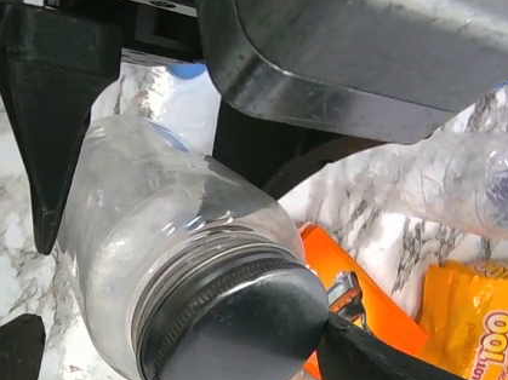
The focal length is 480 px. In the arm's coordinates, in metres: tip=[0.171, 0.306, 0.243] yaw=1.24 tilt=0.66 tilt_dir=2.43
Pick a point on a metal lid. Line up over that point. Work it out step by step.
Metal lid: pixel (239, 324)
Where the gripper would land: (176, 323)
Offset right in the image ≈ 0.008 m
Offset up in the image ≈ 0.011 m
Image right, in the arm's axes = (cos(yaw), sin(yaw)) = (cos(1.24), sin(1.24)) = (0.325, 0.946)
Image up, in the arm's axes = (-sin(yaw), cos(yaw)) = (-0.946, 0.325)
Move = offset right × image right + offset up × image up = 0.008 × (0.325, 0.946) + 0.011 × (-0.946, 0.325) = (-0.008, 0.011) m
Target = tip + move = (0.171, 0.306) + (-0.008, 0.011) = (0.163, 0.317) m
Length of the move = √((-0.008)² + 0.011²) = 0.014 m
Already lined up (within 0.02 m)? 0.014 < 0.02, so yes
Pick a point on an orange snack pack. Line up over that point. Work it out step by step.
Orange snack pack: pixel (355, 297)
Where the gripper would land: (176, 323)
Offset right in the image ≈ 0.214 m
Offset up in the image ≈ -0.086 m, ignoring height (the point only appears above the landing spot because of the viewpoint)
Image right, in the arm's axes = (cos(yaw), sin(yaw)) = (cos(1.24), sin(1.24)) = (0.325, 0.946)
Image up, in the arm's axes = (-sin(yaw), cos(yaw)) = (-0.946, 0.325)
Move = offset right × image right + offset up × image up = 0.214 × (0.325, 0.946) + (-0.086) × (-0.946, 0.325) = (0.151, 0.174) m
Target = tip + move = (0.171, 0.306) + (0.151, 0.174) = (0.322, 0.480) m
Length of the move = √(0.151² + 0.174²) = 0.230 m
Already lined up (within 0.02 m)? 0.230 ≥ 0.02, so no
